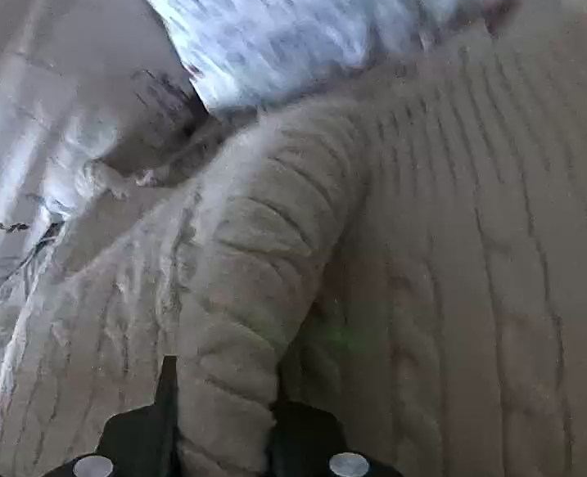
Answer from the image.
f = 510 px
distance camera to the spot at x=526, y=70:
6 in
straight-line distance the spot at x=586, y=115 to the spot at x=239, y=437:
5 in
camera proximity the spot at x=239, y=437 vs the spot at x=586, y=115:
the spot at x=239, y=437
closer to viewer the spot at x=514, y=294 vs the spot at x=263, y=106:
the spot at x=514, y=294
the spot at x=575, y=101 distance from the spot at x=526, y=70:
1 in
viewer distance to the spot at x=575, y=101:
5 in
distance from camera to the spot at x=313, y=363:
5 in
